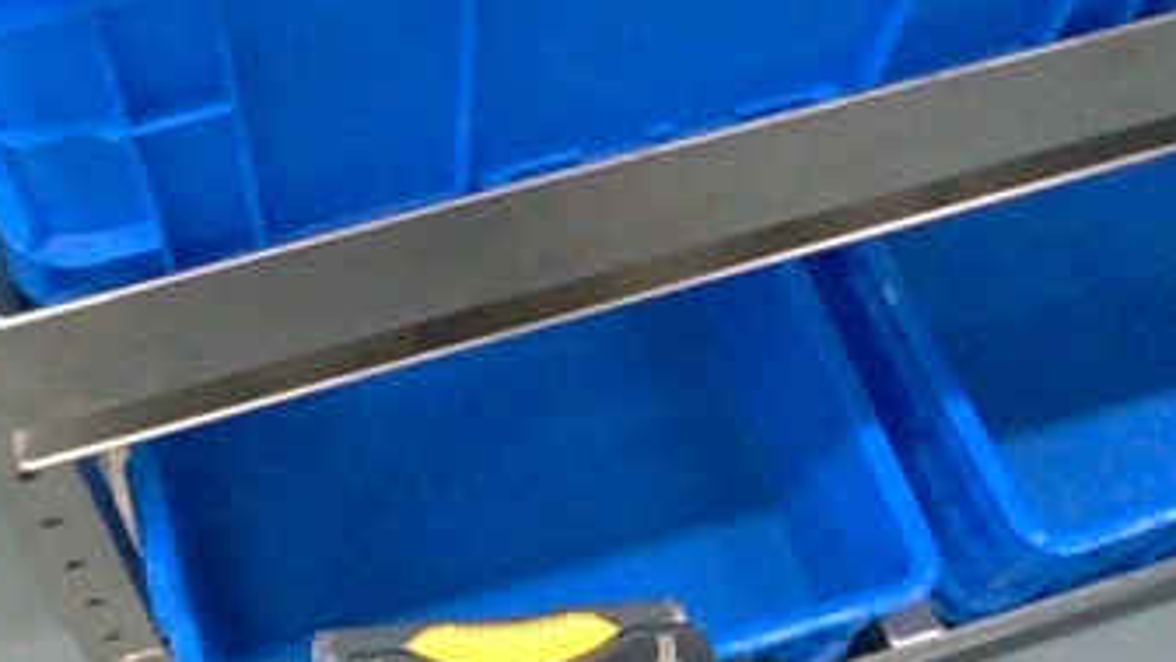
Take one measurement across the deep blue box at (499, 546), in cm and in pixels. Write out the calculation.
Physical span ≈ 42.3 cm
Endpoints: (166, 636), (886, 443)
Apparent span = √((886 − 166)² + (636 − 443)²) = 745 px
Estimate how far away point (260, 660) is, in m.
0.90
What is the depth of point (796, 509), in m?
0.92
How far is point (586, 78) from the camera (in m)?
0.41
